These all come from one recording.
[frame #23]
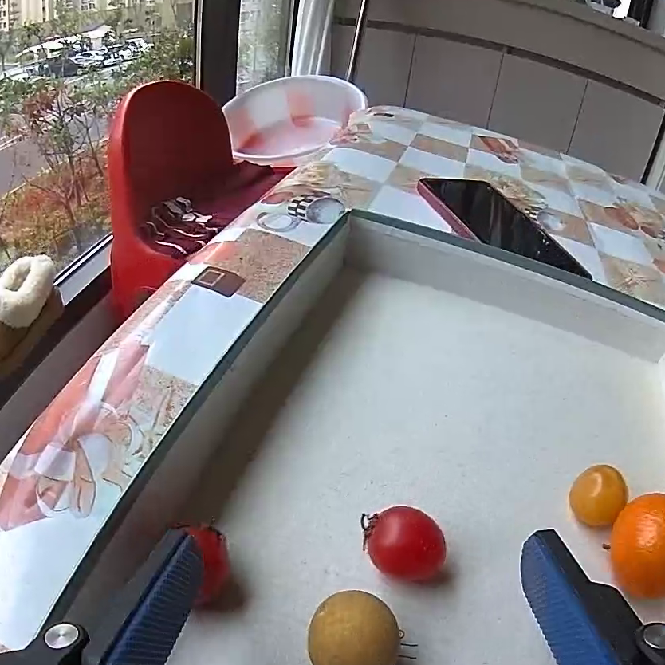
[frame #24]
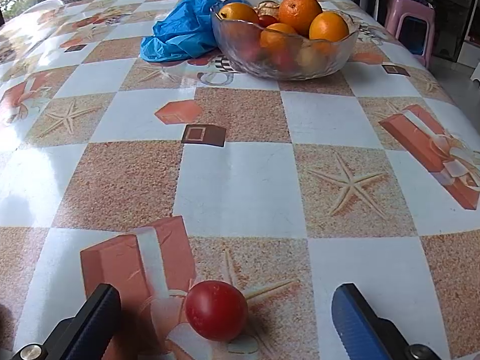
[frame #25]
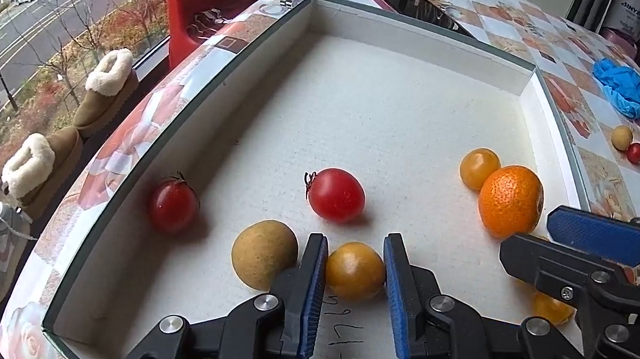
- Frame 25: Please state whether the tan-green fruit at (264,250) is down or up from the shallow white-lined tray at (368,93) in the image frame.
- down
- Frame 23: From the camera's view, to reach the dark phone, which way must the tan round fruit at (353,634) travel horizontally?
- right
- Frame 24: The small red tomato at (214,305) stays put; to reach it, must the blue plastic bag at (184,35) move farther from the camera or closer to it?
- closer
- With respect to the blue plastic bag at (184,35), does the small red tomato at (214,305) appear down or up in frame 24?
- down
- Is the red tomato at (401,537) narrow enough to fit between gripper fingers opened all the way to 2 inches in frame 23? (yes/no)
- yes
